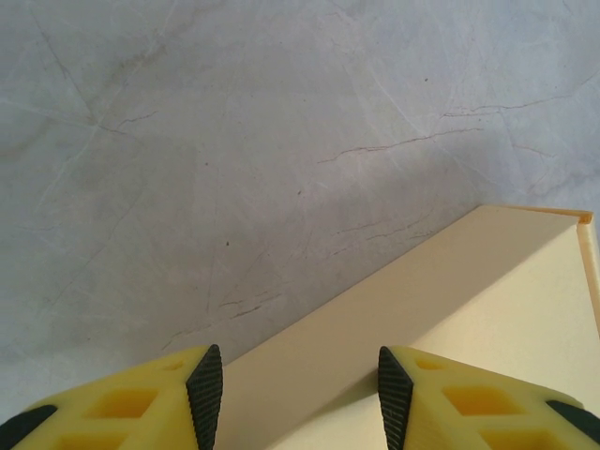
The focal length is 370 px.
distance from camera to the surface at column 224, row 33? Tell me briefly. -> It's roughly 10.6cm from the lens.
Which one is closer up, the surface at column 490, row 174 or the surface at column 491, row 311? Tell me briefly. -> That's the surface at column 491, row 311.
What is the depth value of the surface at column 190, row 172? Tell me briefly. -> The surface at column 190, row 172 sits about 10.8cm away.
Looking at this photo, what's the depth of the surface at column 206, row 114? Tell me briefly. -> The camera is 10.7cm from the surface at column 206, row 114.
I need to know if the surface at column 282, row 292 is closer than 5cm to the camera. -> No
Is the surface at column 474, row 259 less than 7.9cm out from the lens? -> No
Using depth, how far is the surface at column 190, row 172 from the surface at column 224, row 33? Tell me briefly. -> It's about 4.1cm.
